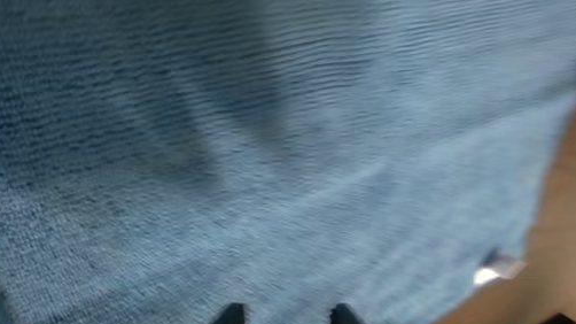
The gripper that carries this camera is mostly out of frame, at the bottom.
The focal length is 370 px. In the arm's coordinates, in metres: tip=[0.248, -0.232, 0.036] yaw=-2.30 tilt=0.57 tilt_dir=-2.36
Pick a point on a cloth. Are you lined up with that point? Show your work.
Cloth: at (205, 144)
Going straight down, the gripper lands at: (212, 237)
Gap right in the picture ≈ 0.000 m
Gap up in the picture ≈ 0.035 m
Picture right, in the arm's axes = (cos(yaw), sin(yaw)) = (cos(-2.30), sin(-2.30)) = (-0.666, -0.746)
Picture up, in the arm's axes = (-sin(yaw), cos(yaw)) = (0.746, -0.666)
Move = gap right × picture right + gap up × picture up = 0.000 × (-0.666, -0.746) + 0.035 × (0.746, -0.666) = (0.026, -0.023) m
New position = tip + move = (0.248, -0.232) + (0.026, -0.023) = (0.274, -0.255) m
Distance to move = √(0.026² + (-0.023)²) = 0.035 m
Lined up (within 0.02 m)? 0.035 ≥ 0.02, so no
